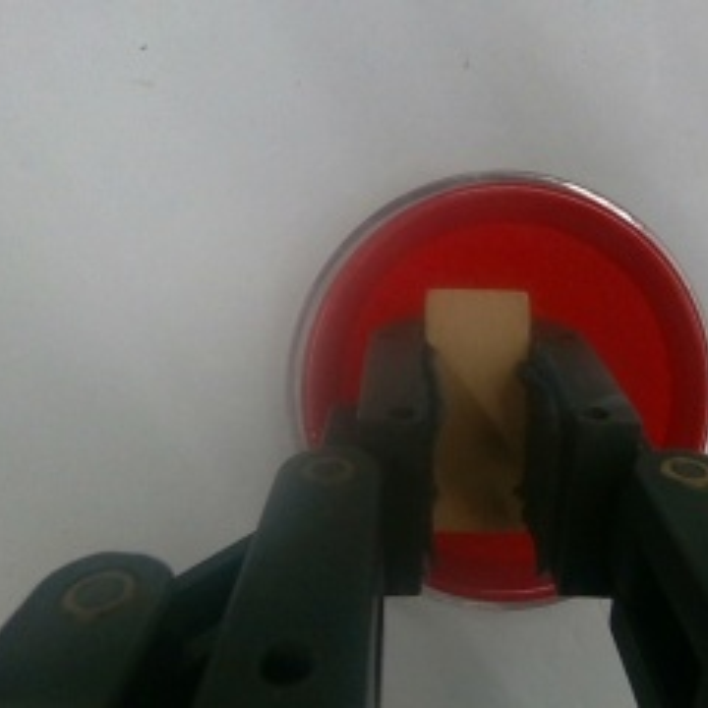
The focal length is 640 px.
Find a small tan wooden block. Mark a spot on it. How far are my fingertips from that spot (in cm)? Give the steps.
Where the fingertips would meet: pixel (468, 390), depth ≈ 11.2 cm
Small tan wooden block: pixel (476, 320), depth ≈ 9.3 cm
Forward = object depth − fingertip depth = 9.3 − 11.2 = -1.9 cm
Right of the fingertips ≈ 0.0 cm
Down from the fingertips ≈ -1.1 cm
Straight-line distance = √(forward² + right² + down²) = √((-1.9)² + 0.0² + (-1.1)²) = 2.2 cm
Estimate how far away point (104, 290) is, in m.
0.122
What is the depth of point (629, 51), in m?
0.133
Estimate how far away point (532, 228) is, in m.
0.119
